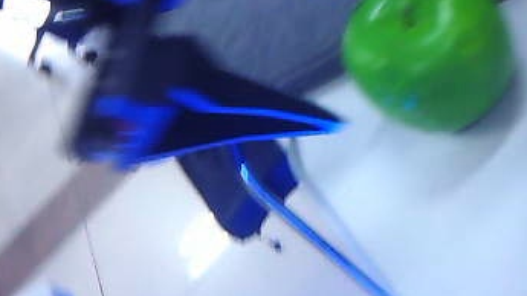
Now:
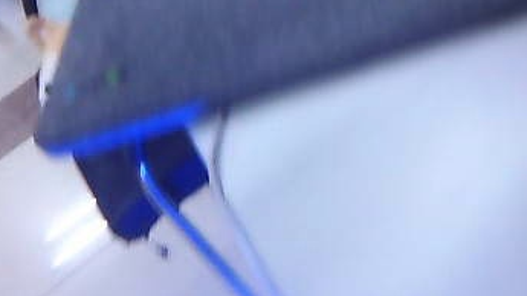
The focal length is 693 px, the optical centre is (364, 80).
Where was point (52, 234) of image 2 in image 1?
[178, 246]
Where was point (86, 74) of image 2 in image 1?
hidden
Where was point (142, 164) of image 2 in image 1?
[242, 165]
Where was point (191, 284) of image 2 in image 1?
[311, 278]
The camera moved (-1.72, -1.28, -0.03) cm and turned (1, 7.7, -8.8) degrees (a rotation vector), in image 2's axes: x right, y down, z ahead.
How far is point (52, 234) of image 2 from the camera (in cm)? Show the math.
Same point in image 1: (178, 246)
Lens distortion: small
Without the rotation = (178, 246) rotated by (-1, -7.7, 8.8) degrees = (47, 228)
Parallax in y = 228 - 234 = -6 px, too small to triangulate
Depth ≈ 173.6 cm
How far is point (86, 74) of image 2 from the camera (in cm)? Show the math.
Same point in image 1: hidden, so can't triangulate
Depth ≈ 48.6 cm
